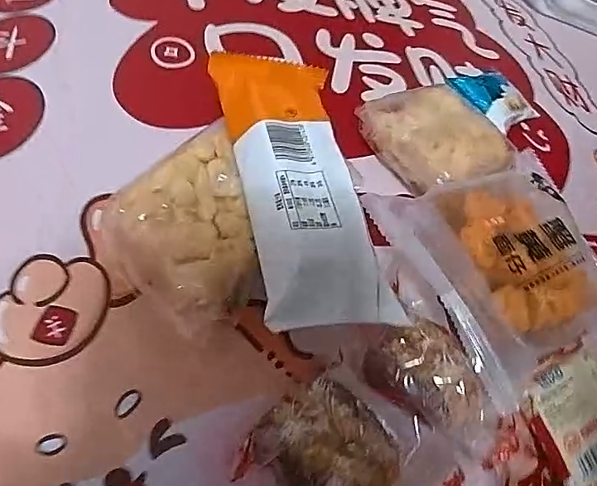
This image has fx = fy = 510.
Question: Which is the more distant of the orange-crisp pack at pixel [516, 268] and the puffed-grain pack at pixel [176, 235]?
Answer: the orange-crisp pack

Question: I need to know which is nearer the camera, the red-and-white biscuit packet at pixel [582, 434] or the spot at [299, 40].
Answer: the red-and-white biscuit packet at pixel [582, 434]

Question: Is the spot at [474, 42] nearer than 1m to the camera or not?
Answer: yep

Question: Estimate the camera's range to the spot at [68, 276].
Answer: approx. 184mm

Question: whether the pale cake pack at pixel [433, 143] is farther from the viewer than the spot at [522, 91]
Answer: nope

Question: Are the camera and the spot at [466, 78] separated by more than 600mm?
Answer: nope

